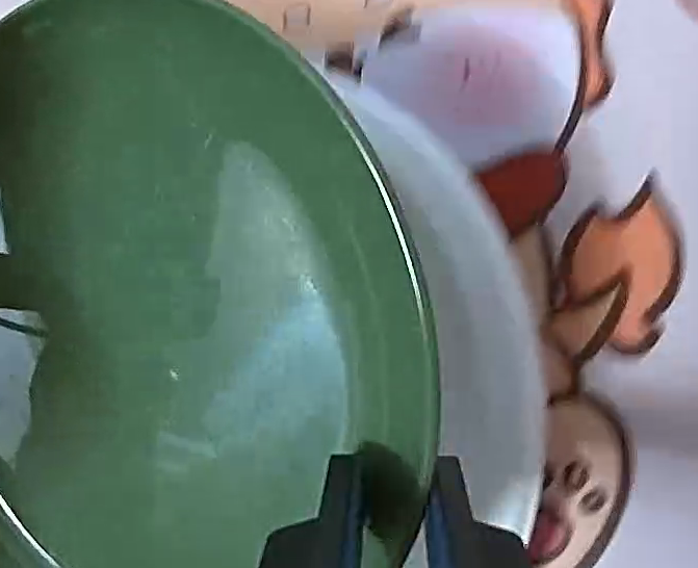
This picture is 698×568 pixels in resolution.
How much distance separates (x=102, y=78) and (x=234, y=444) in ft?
0.312

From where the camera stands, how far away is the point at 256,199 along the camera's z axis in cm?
13.9

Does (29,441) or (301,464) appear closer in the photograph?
(301,464)

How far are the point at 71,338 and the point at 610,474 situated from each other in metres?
0.149

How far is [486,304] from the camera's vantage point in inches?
6.03

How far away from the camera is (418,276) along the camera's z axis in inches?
4.54

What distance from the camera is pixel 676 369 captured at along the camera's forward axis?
0.487 feet

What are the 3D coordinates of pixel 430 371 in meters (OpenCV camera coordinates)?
(0.015, 0.016, 0.113)

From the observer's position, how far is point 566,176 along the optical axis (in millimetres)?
168

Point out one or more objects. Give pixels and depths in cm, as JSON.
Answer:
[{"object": "green plate", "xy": [171, 301], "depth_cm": 15.0}, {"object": "white plate", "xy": [472, 301], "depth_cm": 15.5}]

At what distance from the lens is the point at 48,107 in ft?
0.496

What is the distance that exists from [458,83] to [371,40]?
0.117ft

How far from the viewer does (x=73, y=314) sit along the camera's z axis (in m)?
0.162

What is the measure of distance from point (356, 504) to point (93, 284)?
0.312ft

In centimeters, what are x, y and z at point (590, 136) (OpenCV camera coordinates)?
(6.7, -4.2, 16.7)

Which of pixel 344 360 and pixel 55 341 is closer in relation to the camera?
pixel 344 360

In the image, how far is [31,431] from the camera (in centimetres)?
17.0

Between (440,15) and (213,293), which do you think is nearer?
(213,293)
